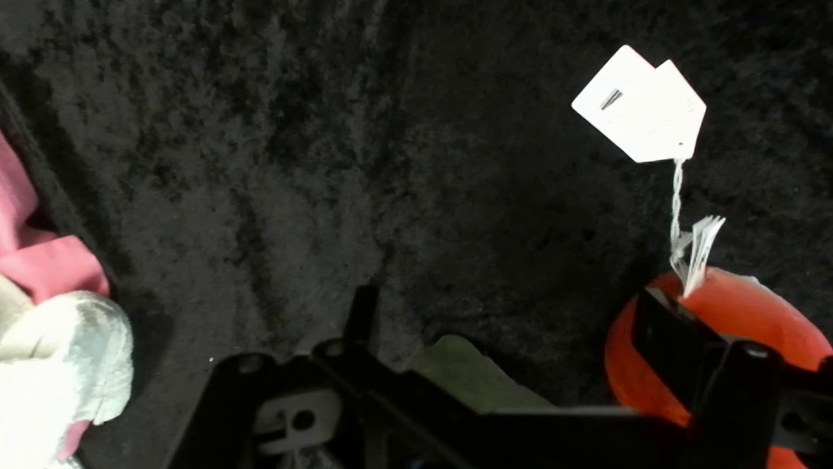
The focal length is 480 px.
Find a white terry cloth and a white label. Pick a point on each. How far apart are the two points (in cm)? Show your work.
White terry cloth: pixel (65, 336), depth ≈ 21.9 cm
White label: pixel (638, 101), depth ≈ 21.1 cm
Difference in the image plane ≈ 27.9 cm
Depth difference = 21.9 − 21.1 = 0.8 cm
Distance = √(difference in the image plane² + depth difference²) = √(27.9² + 0.8²) = 27.9 cm
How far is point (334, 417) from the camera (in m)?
0.115
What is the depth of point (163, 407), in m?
0.272
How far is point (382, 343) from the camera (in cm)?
24.8
